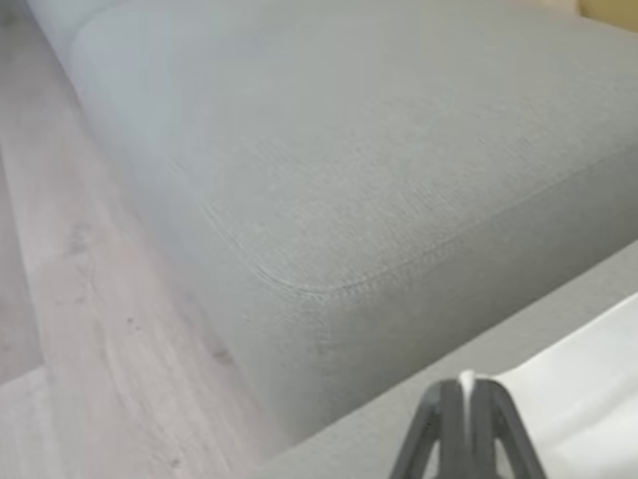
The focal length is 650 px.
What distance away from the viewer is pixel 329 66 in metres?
0.778

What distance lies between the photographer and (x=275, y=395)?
0.564 meters

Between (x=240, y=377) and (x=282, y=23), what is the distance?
1.627 ft

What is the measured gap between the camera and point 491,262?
1.682ft

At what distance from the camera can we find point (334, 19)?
921mm

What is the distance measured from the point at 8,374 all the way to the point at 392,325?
83.8 cm

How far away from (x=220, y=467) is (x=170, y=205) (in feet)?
1.080

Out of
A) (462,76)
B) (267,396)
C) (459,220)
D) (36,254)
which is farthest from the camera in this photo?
(36,254)

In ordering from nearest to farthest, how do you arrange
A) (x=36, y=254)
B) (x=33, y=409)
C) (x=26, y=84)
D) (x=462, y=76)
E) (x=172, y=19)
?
(x=462, y=76)
(x=33, y=409)
(x=172, y=19)
(x=36, y=254)
(x=26, y=84)

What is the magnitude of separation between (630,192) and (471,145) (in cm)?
14.9

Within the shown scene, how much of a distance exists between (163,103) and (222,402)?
39.5 cm

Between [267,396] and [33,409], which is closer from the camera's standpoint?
[267,396]

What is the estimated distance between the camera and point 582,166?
0.542 m

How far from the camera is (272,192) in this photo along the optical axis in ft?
1.989

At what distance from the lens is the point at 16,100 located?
235.6 centimetres

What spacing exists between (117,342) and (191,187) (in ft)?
1.650

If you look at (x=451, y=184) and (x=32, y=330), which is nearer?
(x=451, y=184)

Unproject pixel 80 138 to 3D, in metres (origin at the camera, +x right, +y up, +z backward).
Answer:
(-0.613, 0.255, -1.923)

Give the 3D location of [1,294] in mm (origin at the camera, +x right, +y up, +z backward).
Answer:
(-582, -110, -1339)

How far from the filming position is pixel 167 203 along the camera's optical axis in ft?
2.514

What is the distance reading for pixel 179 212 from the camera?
28.30 inches

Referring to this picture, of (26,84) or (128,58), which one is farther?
(26,84)

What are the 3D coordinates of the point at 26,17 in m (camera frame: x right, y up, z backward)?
(-1.276, 0.973, -3.369)
